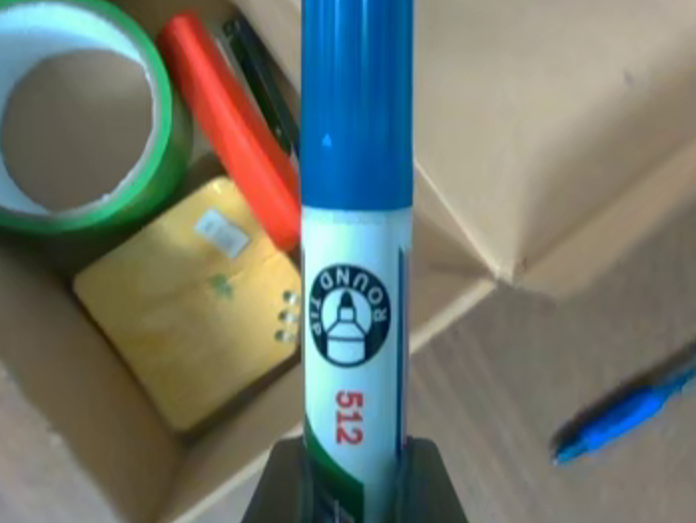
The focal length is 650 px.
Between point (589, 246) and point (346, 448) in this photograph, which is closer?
point (346, 448)

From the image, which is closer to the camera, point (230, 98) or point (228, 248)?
point (230, 98)

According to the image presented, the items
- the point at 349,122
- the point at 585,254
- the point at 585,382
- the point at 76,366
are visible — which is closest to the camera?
the point at 349,122

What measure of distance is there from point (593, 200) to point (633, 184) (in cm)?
1.3

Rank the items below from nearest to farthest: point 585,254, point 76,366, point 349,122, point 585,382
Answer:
point 349,122
point 585,254
point 76,366
point 585,382

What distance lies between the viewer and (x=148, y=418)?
26.5cm

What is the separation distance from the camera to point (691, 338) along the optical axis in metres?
0.307

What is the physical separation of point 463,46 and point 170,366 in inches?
6.93

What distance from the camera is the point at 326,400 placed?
0.272 ft

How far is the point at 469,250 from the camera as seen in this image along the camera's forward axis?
0.203 metres

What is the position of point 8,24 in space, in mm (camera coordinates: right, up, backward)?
(-128, 89, -241)

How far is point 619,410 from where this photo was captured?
0.975 feet

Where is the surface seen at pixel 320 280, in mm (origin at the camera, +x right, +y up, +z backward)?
(-3, -2, -82)

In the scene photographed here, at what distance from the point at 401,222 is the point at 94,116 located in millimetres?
241

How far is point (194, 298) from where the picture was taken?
0.908ft

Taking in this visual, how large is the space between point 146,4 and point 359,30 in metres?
0.241

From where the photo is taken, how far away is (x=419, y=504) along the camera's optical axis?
7.3cm

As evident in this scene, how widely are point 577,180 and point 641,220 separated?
0.078 feet

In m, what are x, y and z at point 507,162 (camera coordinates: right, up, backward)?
(0.049, 0.031, -0.198)

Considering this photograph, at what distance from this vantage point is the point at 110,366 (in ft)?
0.868

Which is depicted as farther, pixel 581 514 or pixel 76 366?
pixel 581 514

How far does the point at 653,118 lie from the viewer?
7.94 inches

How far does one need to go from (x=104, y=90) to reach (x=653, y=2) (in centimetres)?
22.2
